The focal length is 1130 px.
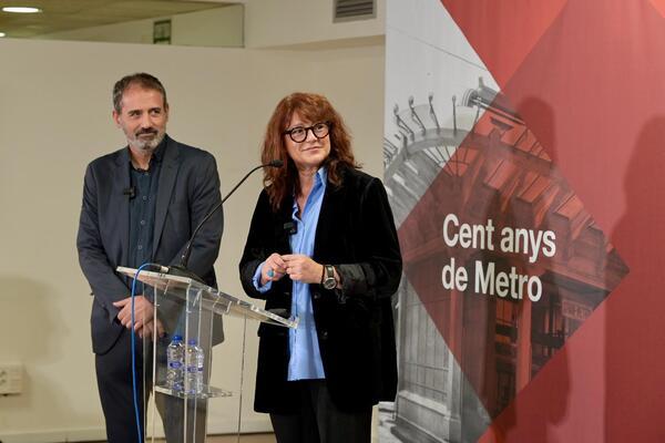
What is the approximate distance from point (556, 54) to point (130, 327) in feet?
5.71

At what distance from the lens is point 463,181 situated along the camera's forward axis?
4.30 meters

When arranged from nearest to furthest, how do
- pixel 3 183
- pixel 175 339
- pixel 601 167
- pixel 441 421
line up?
pixel 175 339
pixel 601 167
pixel 441 421
pixel 3 183

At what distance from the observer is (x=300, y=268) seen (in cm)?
315

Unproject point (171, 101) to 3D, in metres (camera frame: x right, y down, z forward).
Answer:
(-0.96, -0.72, 6.73)

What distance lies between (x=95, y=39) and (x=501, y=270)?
3436 millimetres

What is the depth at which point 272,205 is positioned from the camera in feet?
11.3

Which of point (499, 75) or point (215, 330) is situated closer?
point (215, 330)

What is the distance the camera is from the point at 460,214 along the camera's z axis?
4312 mm

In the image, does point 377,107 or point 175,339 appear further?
point 377,107

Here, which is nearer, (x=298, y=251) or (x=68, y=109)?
(x=298, y=251)

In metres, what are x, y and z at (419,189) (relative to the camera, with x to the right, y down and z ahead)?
(0.35, -0.13, 4.54)

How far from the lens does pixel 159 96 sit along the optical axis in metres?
4.06

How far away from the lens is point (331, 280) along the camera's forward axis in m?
3.20

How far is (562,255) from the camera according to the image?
3.85 m

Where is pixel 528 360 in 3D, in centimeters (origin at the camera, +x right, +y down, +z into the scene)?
(69, 49, 400)

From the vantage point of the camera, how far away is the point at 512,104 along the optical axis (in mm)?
4051

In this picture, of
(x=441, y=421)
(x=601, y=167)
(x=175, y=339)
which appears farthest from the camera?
(x=441, y=421)

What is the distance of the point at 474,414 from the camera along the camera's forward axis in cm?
427

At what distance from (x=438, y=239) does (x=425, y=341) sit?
0.43 metres

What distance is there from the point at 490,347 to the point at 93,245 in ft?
4.94

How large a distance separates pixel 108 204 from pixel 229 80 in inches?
113

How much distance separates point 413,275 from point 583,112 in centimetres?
111
